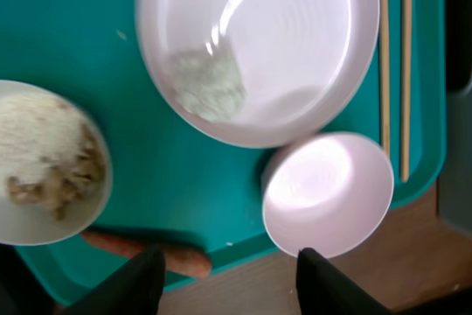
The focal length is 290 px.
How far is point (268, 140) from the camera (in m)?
0.250
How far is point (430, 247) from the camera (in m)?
0.348
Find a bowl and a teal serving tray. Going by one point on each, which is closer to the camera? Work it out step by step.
Bowl: pixel (329, 175), depth ≈ 28.7 cm
Teal serving tray: pixel (54, 44), depth ≈ 21.0 cm
Compare the depths: 21.0 < 28.7
Closer to the camera: teal serving tray
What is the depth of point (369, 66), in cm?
25.7
